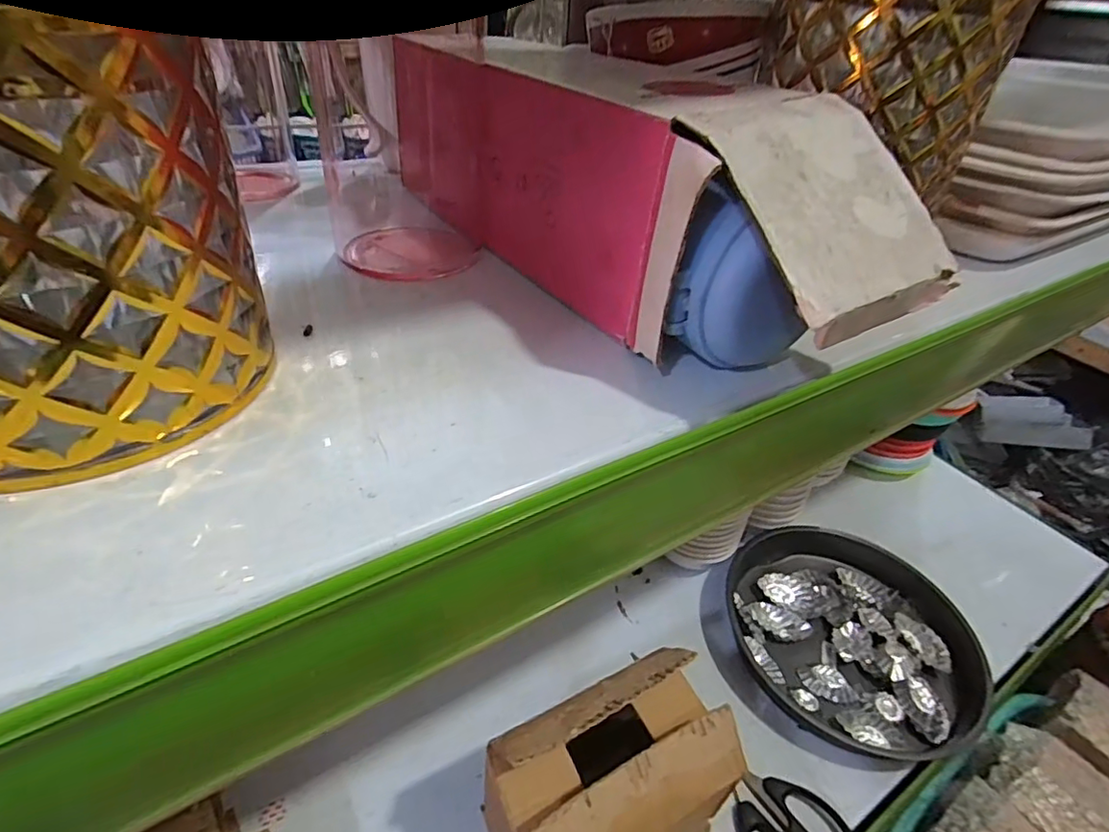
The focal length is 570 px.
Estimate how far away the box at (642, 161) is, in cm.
21.8
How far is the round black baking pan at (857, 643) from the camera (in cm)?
51.9
